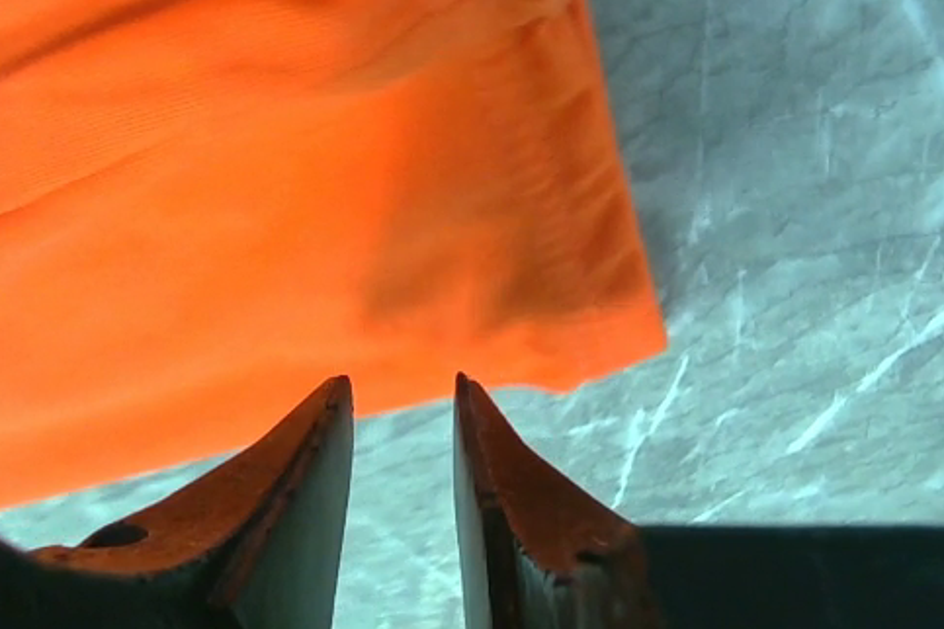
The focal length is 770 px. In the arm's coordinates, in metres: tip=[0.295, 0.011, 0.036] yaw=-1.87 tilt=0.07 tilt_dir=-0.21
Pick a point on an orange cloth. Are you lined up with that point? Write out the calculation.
Orange cloth: at (180, 129)
Going straight down, the gripper lands at: (403, 336)
Error right in the picture ≈ -0.027 m
Error up in the picture ≈ 0.062 m
Picture right, in the arm's axes = (cos(yaw), sin(yaw)) = (cos(-1.87), sin(-1.87)) = (-0.295, -0.956)
Picture up, in the arm's axes = (-sin(yaw), cos(yaw)) = (0.956, -0.295)
Move = error right × picture right + error up × picture up = -0.027 × (-0.295, -0.956) + 0.062 × (0.956, -0.295) = (0.067, 0.008) m
New position = tip + move = (0.295, 0.011) + (0.067, 0.008) = (0.362, 0.019) m
Distance to move = √(0.067² + 0.008²) = 0.067 m
Lined up (within 0.02 m)? 0.067 ≥ 0.02, so no
